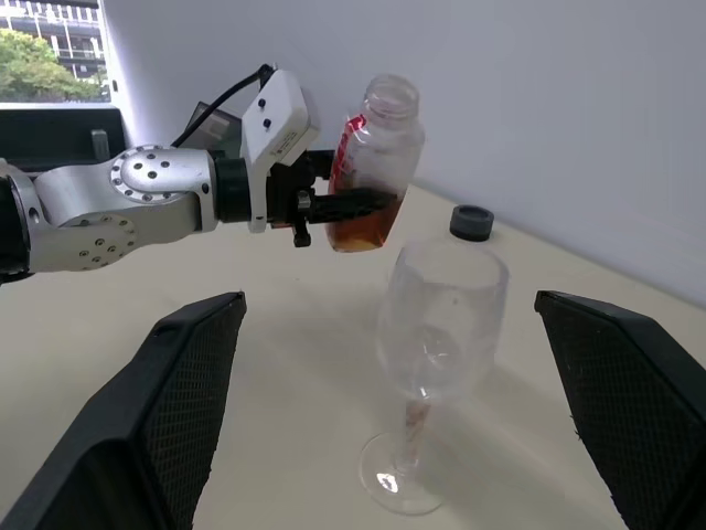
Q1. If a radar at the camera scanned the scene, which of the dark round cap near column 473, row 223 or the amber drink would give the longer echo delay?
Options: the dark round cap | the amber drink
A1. the dark round cap

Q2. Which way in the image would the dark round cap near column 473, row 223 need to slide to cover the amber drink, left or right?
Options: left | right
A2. left

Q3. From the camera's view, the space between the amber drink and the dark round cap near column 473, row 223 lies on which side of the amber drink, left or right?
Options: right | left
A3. right

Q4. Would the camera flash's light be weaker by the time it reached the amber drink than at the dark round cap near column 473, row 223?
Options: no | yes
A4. no

